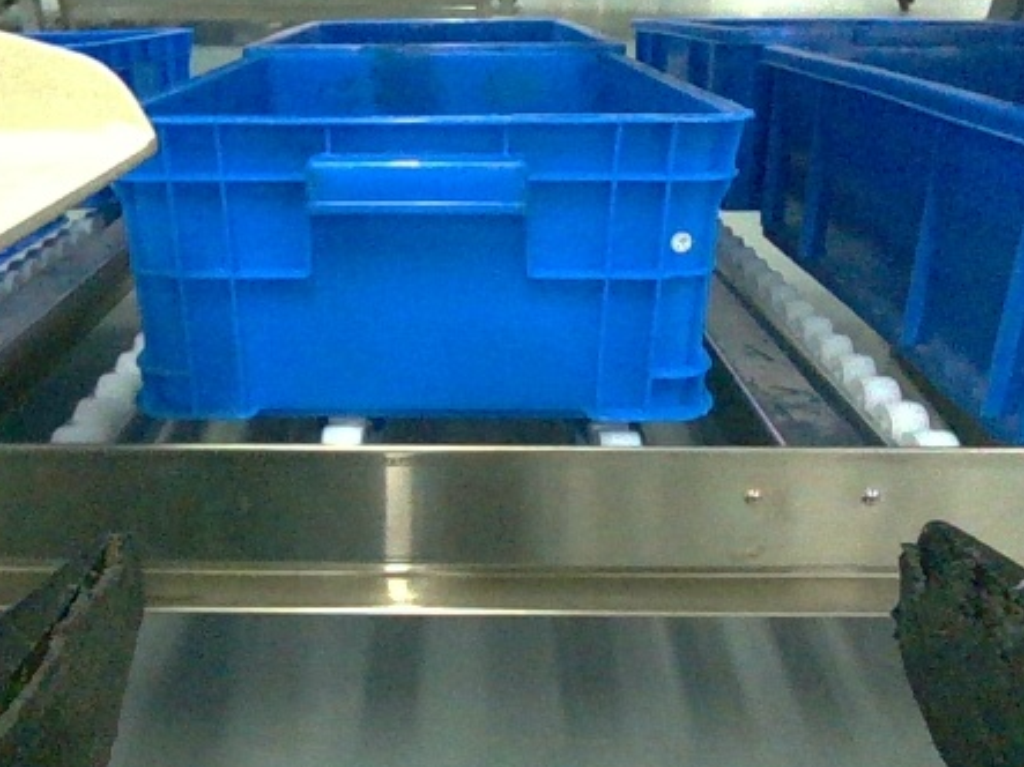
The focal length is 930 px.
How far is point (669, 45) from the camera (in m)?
1.025
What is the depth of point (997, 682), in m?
0.082
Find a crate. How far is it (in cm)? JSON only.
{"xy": [454, 229], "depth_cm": 46.5}
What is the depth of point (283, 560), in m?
0.442
